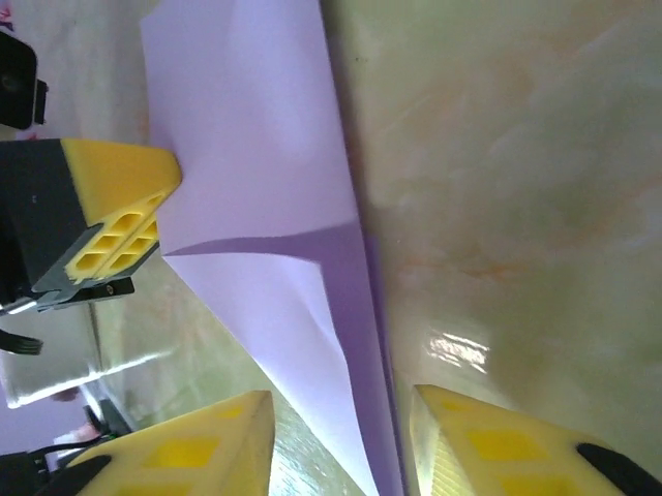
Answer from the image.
Q1. Distance of the spot at (529, 273) from the lens? I need it in centimetres. Number only.
A1. 8.7

Q2. Does the spot at (440, 399) appear deeper in the image than the spot at (282, 354)?
A2. No.

Q3. Give me the depth of the spot at (257, 29). I need it in centimetres. Number only.
A3. 13.2

Q4. From where this photo was taken, how far away is the spot at (137, 147)? I need it in centimetres. Number only.
A4. 15.7

Q5. Tell me if the spot at (41, 253) is nearer to the camera than 30 centimeters.
A5. Yes.

Q6. Is the spot at (388, 44) out past 6 centimeters from the camera?
A6. Yes.

Q7. How far is the spot at (282, 354) away from the spot at (41, 253)? I need it in centimetres. Number only.
A7. 9.8

